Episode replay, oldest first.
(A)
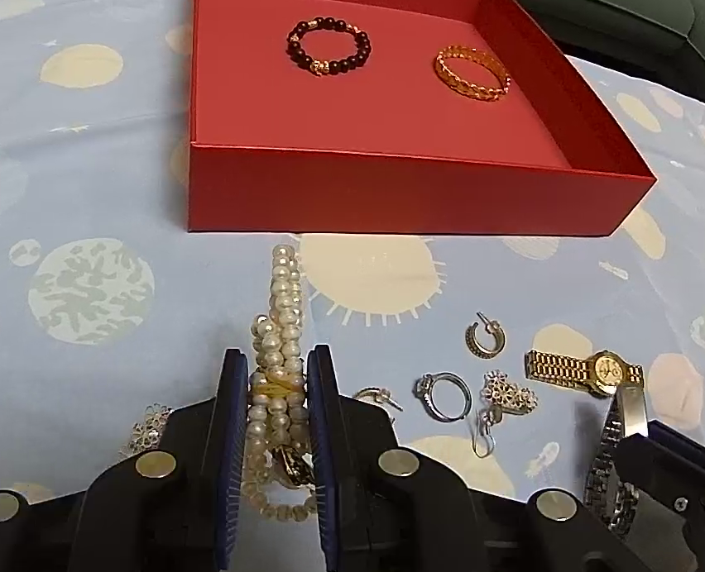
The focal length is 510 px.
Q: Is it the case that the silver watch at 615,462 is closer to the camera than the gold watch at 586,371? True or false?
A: True
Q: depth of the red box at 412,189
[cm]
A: 20.8 centimetres
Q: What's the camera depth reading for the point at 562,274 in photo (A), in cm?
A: 25.2 centimetres
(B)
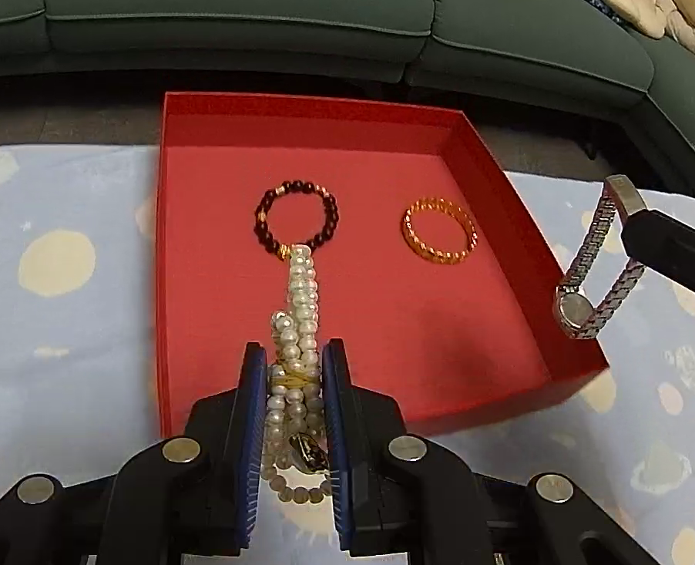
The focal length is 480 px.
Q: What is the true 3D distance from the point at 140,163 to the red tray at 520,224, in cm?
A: 27.4 centimetres
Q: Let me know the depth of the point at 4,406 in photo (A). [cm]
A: 14.6 centimetres
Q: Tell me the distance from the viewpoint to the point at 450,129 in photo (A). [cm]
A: 29.6 centimetres
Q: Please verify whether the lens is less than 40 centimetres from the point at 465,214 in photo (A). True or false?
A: True
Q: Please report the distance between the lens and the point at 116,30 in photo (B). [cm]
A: 63.2 centimetres
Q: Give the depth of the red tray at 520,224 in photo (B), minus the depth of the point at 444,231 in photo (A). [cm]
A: 7.9 centimetres
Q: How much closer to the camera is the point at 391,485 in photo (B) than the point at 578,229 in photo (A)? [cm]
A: 19.0 centimetres
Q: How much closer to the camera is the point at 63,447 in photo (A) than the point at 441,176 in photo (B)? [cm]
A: 24.0 centimetres
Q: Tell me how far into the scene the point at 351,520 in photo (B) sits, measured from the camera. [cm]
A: 6.7 centimetres
